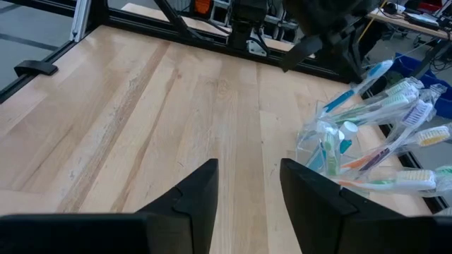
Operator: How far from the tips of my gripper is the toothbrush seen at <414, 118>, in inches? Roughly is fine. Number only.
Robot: 10
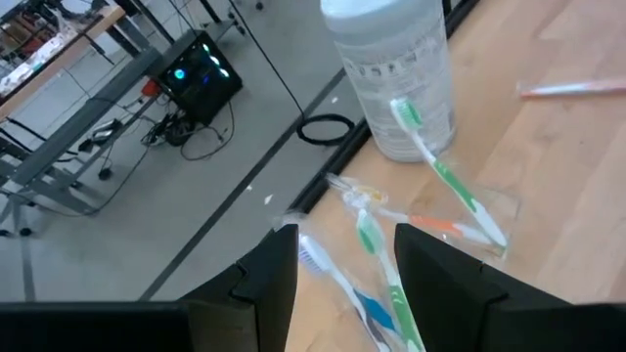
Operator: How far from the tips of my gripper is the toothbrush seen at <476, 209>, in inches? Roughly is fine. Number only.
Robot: 9
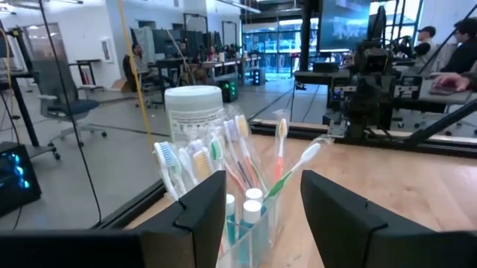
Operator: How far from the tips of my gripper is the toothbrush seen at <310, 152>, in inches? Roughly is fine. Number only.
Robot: 9
